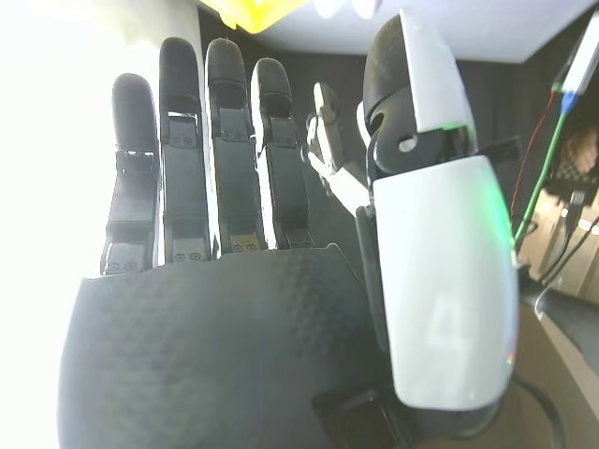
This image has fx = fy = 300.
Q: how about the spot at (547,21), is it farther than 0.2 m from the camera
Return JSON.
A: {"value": true}
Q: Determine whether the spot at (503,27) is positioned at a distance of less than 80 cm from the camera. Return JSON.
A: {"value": true}
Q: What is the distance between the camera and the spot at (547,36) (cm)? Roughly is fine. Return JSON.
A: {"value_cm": 40}
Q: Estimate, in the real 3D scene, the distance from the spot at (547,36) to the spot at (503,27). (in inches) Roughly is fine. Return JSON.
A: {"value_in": 3}
